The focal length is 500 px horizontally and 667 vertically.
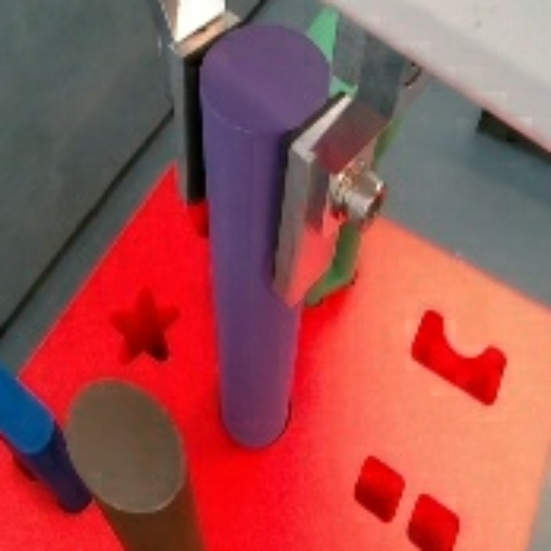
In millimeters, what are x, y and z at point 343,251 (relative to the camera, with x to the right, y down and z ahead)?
(33, -8, 251)

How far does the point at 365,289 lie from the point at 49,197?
21.4cm

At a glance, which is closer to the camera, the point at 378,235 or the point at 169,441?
the point at 169,441

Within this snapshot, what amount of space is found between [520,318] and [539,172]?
0.156 metres

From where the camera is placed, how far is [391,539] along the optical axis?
21.1cm

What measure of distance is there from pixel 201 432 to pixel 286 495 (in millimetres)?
45

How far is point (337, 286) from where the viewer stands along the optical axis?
26.5cm

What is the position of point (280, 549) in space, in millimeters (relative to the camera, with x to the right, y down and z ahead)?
(2, 87, 207)

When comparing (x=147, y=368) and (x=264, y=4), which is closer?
(x=147, y=368)

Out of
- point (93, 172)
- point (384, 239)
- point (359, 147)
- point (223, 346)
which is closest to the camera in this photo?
point (359, 147)

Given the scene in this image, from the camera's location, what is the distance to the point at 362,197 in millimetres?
114

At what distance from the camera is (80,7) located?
34.8cm

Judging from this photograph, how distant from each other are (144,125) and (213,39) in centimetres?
26.0

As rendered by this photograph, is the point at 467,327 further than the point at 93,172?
No

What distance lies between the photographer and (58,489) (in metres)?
0.191

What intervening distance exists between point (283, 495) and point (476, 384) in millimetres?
117

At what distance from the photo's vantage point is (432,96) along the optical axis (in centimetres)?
42.3

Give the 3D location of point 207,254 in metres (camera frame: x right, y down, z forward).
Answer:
(-0.038, -0.008, 0.277)

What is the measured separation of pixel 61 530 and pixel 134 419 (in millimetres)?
118

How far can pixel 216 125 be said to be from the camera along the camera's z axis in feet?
0.405

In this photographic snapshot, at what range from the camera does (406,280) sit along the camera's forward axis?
274mm

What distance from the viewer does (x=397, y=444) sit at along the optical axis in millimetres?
231

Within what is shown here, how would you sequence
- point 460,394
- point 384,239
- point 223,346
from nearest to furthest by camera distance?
point 223,346 < point 460,394 < point 384,239
